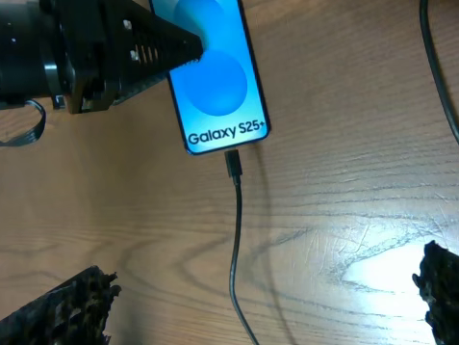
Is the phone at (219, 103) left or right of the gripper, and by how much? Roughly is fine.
From here, 1 inch left.
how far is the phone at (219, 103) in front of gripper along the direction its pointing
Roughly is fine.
That'd be 8 inches.
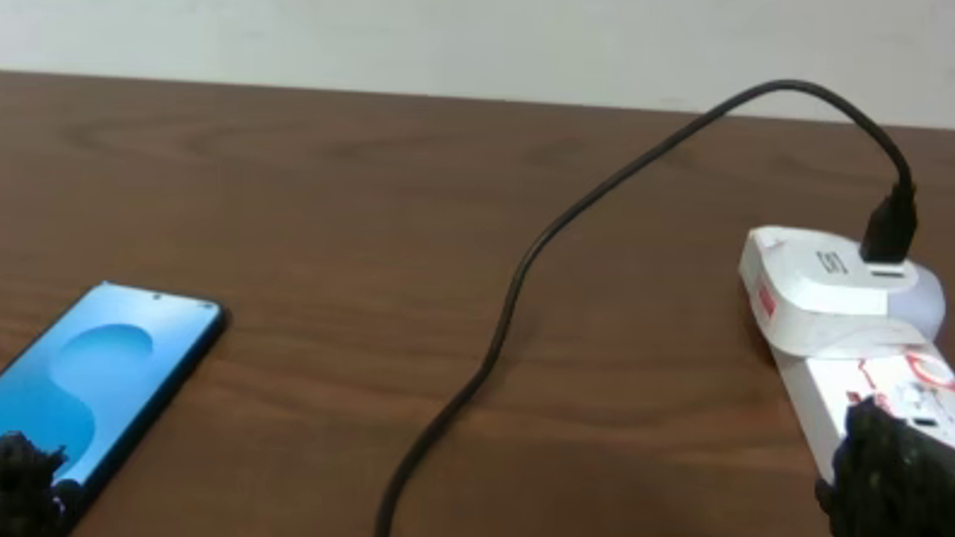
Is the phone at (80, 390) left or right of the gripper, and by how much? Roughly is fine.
From here, 6 inches left.
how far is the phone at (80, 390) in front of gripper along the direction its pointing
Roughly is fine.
That'd be 8 inches.
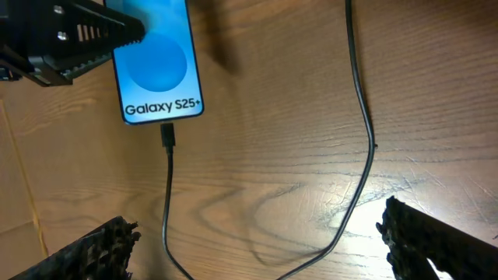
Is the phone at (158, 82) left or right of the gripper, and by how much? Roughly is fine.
From here, 3 inches left.
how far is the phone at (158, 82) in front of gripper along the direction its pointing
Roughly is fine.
That'd be 6 inches.
